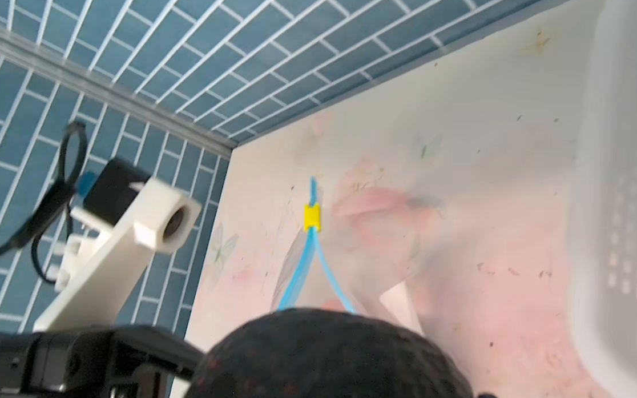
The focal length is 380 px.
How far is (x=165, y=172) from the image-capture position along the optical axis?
831 millimetres

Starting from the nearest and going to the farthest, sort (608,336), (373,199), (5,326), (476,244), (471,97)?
1. (608,336)
2. (476,244)
3. (471,97)
4. (373,199)
5. (5,326)

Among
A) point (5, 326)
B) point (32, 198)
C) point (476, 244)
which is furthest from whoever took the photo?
point (32, 198)

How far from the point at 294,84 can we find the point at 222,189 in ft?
1.17

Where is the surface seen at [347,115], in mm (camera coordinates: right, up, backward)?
(46, 117, -578)

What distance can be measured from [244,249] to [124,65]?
371mm

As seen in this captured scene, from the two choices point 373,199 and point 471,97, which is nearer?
point 471,97

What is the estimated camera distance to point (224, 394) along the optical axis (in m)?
0.07

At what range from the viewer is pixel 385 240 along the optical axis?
1.457ft

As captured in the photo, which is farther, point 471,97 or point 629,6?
point 471,97

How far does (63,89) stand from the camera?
0.73m

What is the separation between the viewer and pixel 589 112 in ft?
0.70

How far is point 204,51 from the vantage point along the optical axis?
614 mm

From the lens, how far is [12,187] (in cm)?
66.6

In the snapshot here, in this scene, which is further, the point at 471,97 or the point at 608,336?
the point at 471,97

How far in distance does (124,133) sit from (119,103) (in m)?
0.06

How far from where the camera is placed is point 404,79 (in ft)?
1.66

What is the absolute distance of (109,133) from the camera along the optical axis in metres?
0.77

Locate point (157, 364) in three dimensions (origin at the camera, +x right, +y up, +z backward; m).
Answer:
(-0.072, -0.070, -0.177)

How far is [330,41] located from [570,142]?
0.33 metres

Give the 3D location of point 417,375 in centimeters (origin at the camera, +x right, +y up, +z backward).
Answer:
(2.0, -3.2, -7.6)

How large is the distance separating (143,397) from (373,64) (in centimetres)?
49.5

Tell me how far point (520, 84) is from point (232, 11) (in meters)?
0.37
